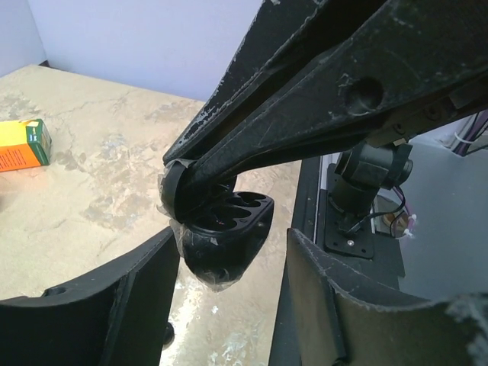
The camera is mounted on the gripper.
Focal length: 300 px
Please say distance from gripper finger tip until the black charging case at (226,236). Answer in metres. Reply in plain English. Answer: I'd put it at 0.047 metres.
